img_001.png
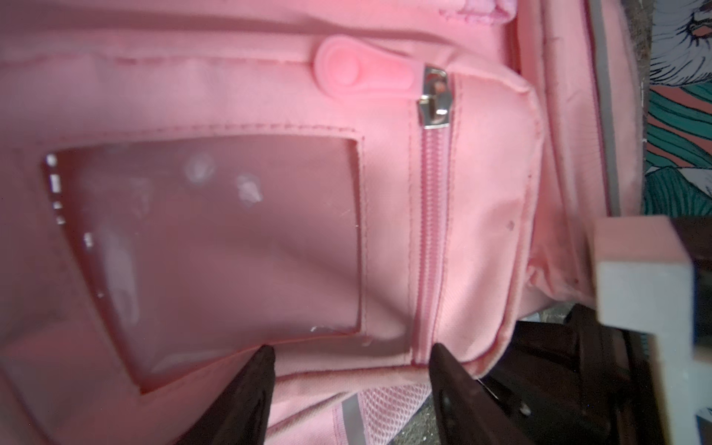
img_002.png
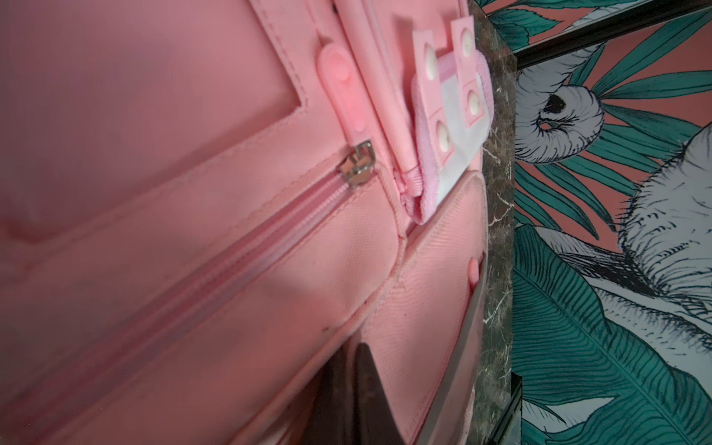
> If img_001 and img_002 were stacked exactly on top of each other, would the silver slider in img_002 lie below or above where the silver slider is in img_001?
below
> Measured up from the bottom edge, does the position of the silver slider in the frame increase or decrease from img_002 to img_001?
increase
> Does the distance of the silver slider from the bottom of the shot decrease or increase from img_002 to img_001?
increase
